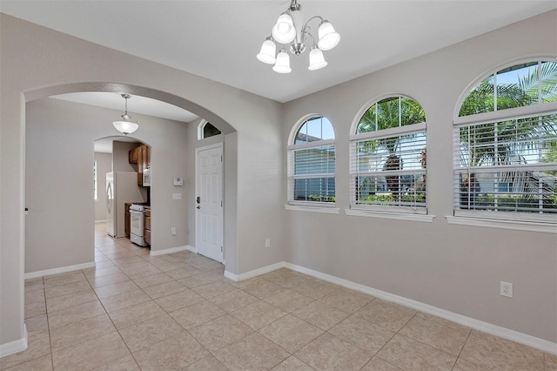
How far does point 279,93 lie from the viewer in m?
3.85

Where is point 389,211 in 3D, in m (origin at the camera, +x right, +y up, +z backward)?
(1.29, -0.30, -3.02)

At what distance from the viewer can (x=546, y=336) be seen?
6.85 feet

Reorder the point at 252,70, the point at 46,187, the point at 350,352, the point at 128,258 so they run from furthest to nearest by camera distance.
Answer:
the point at 128,258
the point at 46,187
the point at 252,70
the point at 350,352

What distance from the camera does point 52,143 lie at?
392 centimetres

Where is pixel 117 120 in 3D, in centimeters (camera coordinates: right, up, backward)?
(-280, 113, -452)

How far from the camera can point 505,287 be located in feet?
7.45

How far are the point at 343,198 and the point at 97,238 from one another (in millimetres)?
6431

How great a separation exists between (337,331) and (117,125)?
402cm

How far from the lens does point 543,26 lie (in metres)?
2.10

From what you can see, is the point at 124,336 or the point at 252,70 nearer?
the point at 124,336

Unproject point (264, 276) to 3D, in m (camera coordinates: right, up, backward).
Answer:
(-0.21, -1.34, -3.82)

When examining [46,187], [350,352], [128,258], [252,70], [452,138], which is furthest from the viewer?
[128,258]

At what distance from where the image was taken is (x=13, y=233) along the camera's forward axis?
2086mm

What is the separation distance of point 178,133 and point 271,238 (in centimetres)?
295

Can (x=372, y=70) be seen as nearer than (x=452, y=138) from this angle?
No

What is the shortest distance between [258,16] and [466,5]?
1611 mm

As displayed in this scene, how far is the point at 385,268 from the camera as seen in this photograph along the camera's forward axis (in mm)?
3037

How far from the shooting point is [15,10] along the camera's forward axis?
6.58 ft

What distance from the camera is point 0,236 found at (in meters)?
2.03

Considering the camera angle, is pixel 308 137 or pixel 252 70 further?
pixel 308 137

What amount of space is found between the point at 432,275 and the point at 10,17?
4.40 m

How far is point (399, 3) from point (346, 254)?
2693mm
